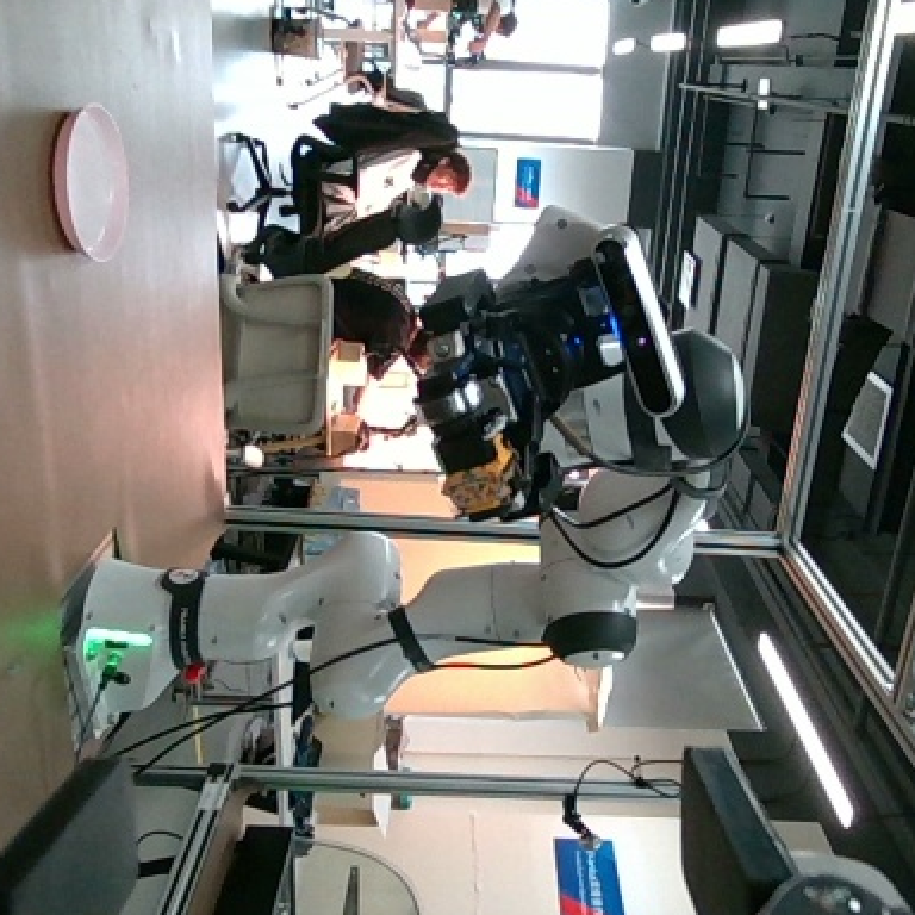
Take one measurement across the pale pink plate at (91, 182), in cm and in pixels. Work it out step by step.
Physical size ≈ 17.3 cm
Opposite edges: (90, 106), (90, 256)
Size in the image = 256 - 106 = 150 px
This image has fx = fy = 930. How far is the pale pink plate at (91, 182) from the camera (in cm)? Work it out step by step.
Distance from the camera = focal length · physical size / size in the image = 930 · 17.3 / 150 = 107.3 cm
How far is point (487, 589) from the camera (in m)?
1.082
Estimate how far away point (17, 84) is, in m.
0.917
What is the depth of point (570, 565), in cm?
98.8
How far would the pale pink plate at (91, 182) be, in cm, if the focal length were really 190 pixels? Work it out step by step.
Distance from the camera = focal length · physical size / size in the image = 190 · 17.3 / 150 = 21.9 cm
